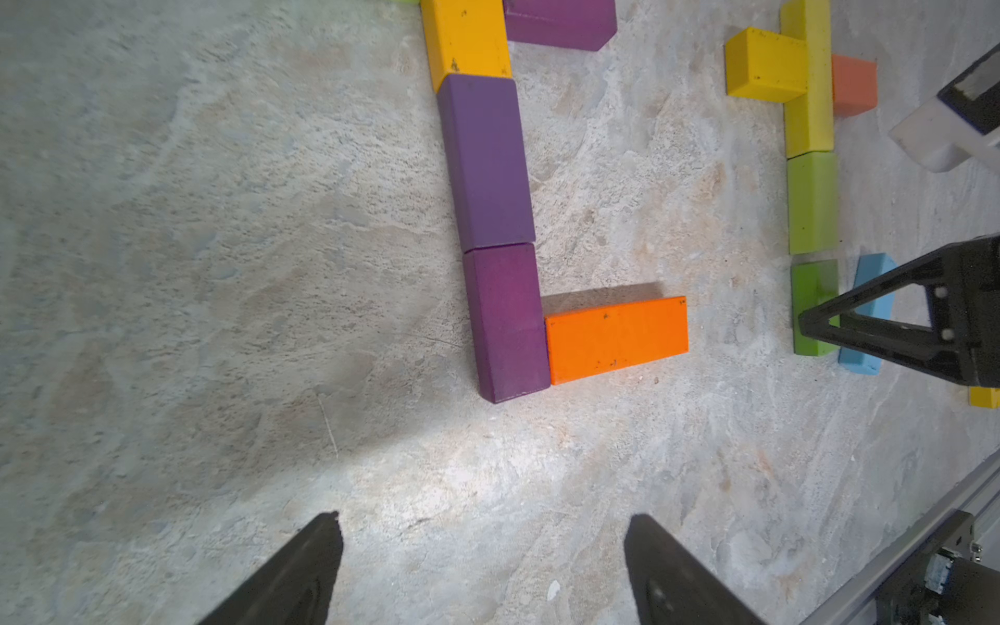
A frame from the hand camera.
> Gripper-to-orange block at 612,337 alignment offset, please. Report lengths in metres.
Right: 0.058 metres, up: 0.011 metres.
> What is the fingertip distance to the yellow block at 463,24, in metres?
About 0.157 metres.
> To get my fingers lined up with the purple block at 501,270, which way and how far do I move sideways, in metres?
Right: 0.006 metres.
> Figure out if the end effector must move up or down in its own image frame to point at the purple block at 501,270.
Up.
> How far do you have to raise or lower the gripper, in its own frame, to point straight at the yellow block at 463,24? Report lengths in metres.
Up: 0.123 metres.
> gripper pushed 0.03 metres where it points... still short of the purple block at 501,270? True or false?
True.
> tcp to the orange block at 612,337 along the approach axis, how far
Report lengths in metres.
About 0.080 metres.
